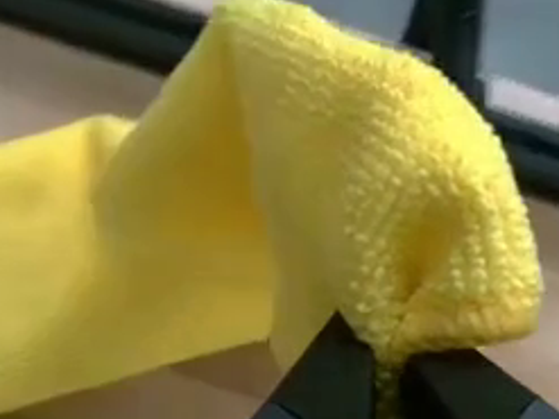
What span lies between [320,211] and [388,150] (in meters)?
0.015

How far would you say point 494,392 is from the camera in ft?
0.249

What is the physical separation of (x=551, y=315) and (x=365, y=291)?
0.568ft

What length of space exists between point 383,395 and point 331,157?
36 mm

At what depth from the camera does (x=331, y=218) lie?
0.345ft

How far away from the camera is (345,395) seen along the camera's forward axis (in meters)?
0.076

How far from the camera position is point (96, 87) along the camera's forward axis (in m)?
0.274

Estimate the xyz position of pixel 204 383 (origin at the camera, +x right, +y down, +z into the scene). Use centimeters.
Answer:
(-2.4, 5.7, 23.9)

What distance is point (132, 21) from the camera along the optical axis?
275 millimetres

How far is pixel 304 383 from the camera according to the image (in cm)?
7.9

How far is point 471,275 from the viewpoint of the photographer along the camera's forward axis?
91 millimetres

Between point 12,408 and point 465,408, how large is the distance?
7.36 inches

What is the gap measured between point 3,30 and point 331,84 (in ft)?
0.693

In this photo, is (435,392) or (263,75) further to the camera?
(263,75)

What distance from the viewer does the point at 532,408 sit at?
7.1 cm

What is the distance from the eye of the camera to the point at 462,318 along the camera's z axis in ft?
0.292

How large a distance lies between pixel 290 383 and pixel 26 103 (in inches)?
8.70

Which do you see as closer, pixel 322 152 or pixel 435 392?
pixel 435 392

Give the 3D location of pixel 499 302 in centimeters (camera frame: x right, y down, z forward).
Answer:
(2.7, 1.1, 8.9)

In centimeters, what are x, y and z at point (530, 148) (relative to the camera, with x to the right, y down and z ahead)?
(9.1, -2.2, 26.0)
